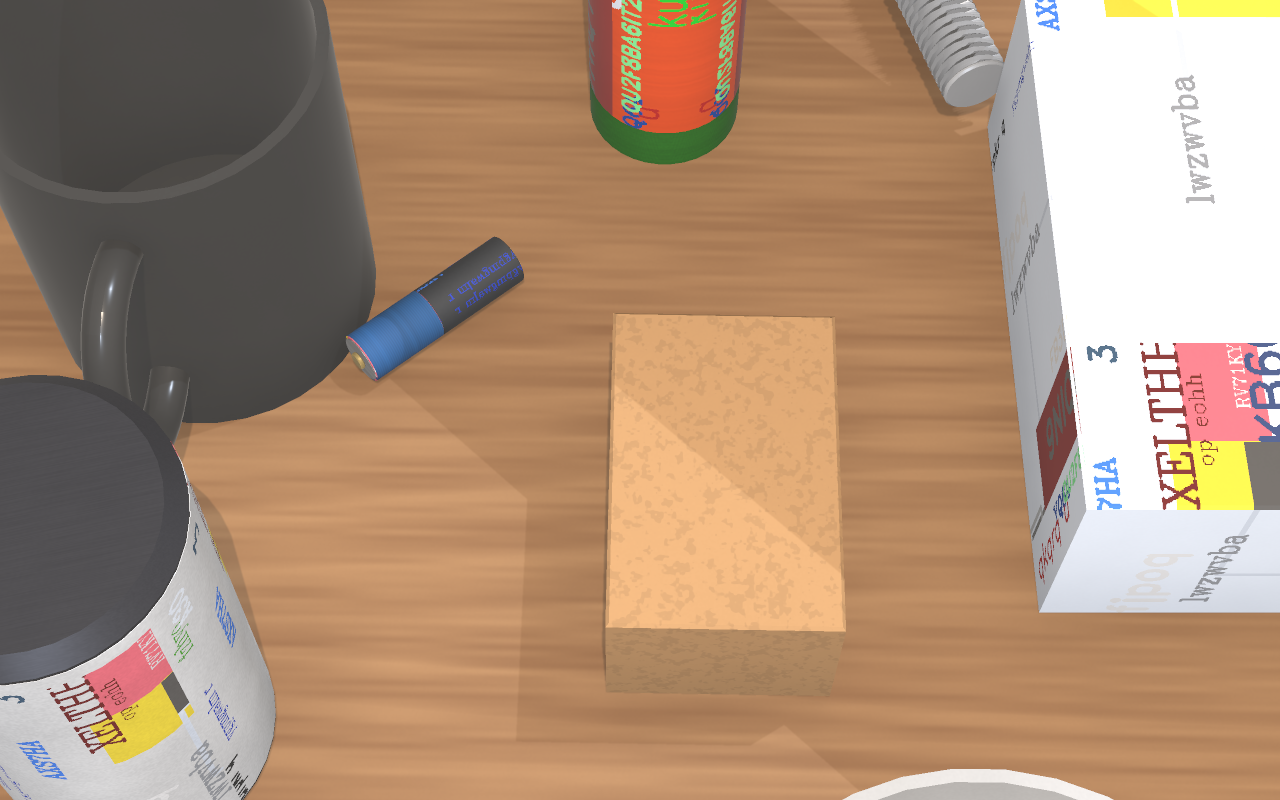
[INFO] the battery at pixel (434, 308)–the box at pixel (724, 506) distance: 0.108 metres.
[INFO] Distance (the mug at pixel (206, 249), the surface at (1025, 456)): 0.216 metres.
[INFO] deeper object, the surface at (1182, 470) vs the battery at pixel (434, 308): The battery at pixel (434, 308).
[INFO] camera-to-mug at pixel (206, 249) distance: 0.470 metres.
